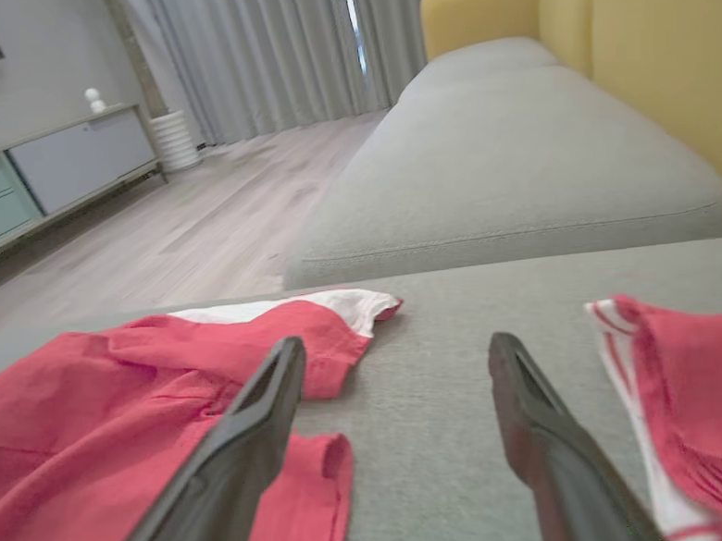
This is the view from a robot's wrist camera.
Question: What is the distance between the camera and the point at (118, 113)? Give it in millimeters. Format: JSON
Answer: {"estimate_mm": 2718}

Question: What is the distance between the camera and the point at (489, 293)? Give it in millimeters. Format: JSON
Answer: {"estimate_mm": 324}

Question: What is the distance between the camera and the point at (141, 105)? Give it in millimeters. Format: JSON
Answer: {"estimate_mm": 2939}

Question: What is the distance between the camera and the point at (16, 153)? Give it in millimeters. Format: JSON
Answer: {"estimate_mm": 2116}

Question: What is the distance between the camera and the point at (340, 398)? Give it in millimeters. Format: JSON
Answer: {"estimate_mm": 251}

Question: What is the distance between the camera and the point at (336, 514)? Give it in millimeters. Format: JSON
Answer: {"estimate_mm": 185}

